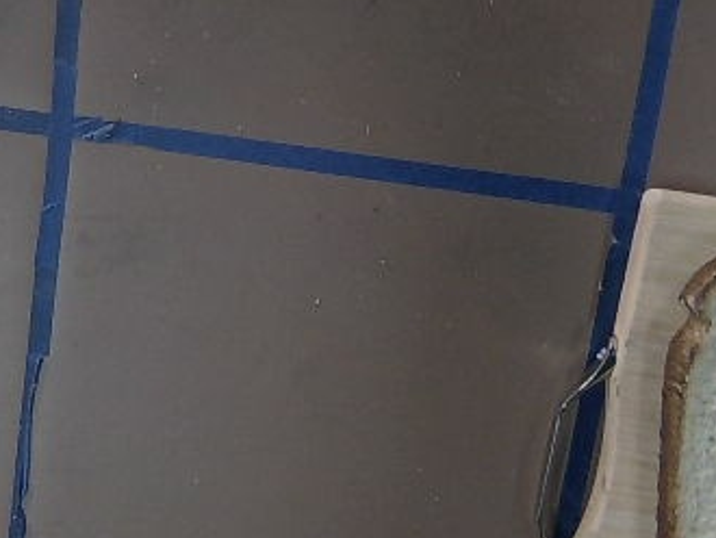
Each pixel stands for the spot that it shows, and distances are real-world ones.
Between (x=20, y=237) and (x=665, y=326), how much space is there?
0.884 feet

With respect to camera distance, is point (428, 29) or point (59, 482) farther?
point (59, 482)

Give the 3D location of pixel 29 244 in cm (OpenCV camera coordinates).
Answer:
(-14.1, -1.1, 42.5)

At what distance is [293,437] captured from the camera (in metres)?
0.44

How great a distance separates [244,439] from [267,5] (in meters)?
0.18

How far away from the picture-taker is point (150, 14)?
0.40m

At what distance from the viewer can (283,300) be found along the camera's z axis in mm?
428

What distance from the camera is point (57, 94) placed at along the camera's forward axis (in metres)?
0.41

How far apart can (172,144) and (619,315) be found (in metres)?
0.20

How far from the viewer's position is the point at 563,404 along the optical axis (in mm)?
433

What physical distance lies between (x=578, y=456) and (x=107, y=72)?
0.26 m

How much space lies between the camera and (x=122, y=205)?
1.380 feet

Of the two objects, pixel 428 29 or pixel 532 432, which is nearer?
pixel 428 29

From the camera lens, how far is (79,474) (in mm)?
446

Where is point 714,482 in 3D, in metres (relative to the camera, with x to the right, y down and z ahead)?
(0.139, 0.083, 0.413)

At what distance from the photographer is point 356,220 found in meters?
0.42

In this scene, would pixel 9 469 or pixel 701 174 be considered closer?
pixel 701 174

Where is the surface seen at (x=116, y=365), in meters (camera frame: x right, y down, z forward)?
(-0.105, 0.042, 0.435)

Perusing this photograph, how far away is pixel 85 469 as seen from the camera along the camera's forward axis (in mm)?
446

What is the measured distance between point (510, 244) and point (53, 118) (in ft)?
0.65

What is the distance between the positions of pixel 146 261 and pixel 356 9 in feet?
0.45
